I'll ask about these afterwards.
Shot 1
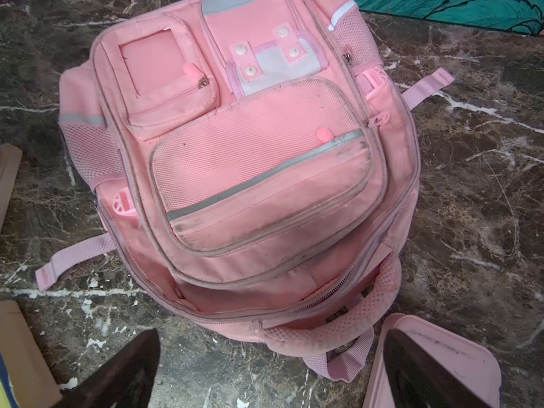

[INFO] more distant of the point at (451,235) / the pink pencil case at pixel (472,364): the point at (451,235)
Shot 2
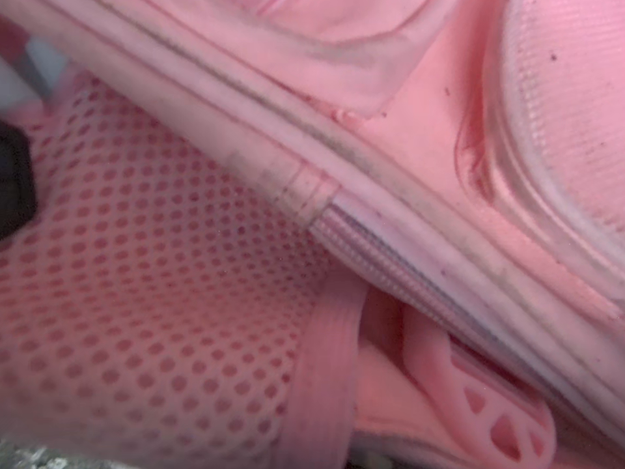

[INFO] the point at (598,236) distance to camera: 9 cm
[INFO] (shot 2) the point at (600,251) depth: 9 cm
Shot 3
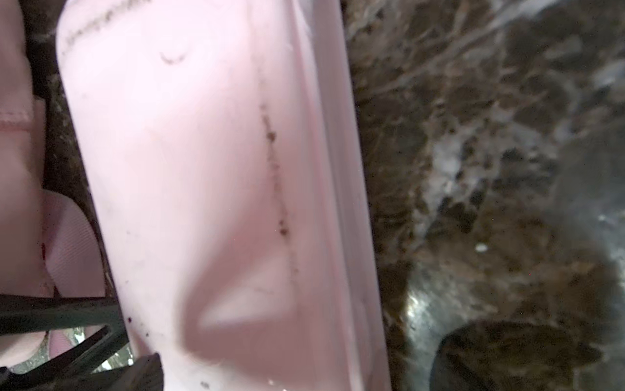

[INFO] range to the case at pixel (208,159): 8 cm
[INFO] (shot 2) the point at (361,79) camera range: 8 cm
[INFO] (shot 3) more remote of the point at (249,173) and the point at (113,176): the point at (113,176)
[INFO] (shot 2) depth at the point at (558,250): 9 cm
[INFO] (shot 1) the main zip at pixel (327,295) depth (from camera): 18 cm
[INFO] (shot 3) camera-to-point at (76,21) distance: 9 cm
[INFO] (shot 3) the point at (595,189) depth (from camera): 7 cm
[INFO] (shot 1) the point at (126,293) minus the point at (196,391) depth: 3 cm
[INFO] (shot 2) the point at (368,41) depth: 9 cm
